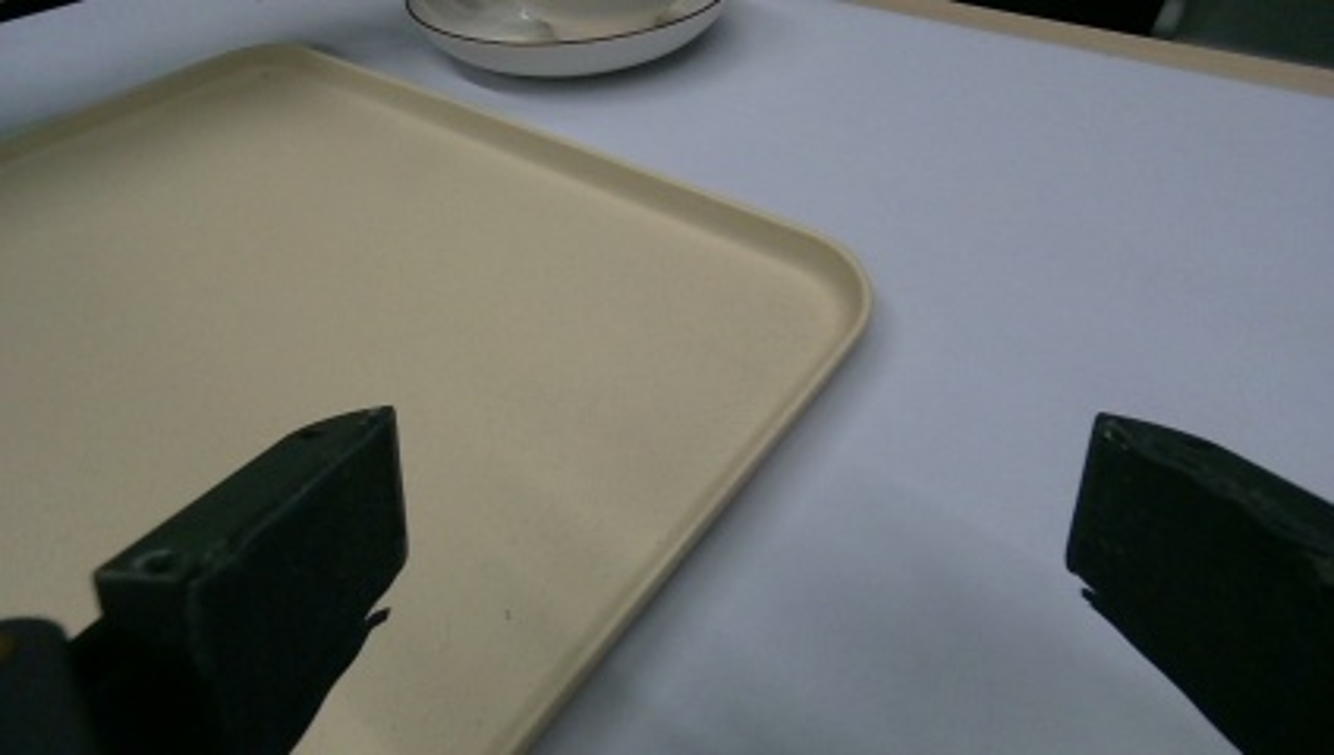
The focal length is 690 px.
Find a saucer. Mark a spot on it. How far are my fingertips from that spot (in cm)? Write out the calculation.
Where the fingertips would meet: pixel (720, 416), depth ≈ 11.2 cm
Saucer: pixel (470, 39), depth ≈ 33.1 cm
Ahead = object depth - fingertip depth = 33.1 - 11.2 = 21.9 cm
Right of the fingertips ≈ -10.4 cm
Down from the fingertips ≈ -17.1 cm
Straight-line distance = √(ahead² + right² + down²) = √(21.9² + (-10.4)² + (-17.1)²) = 29.7 cm
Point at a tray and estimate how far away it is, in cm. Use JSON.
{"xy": [303, 246], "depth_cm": 26.4}
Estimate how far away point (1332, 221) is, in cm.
25.0
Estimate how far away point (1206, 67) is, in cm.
33.1
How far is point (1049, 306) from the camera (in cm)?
22.8
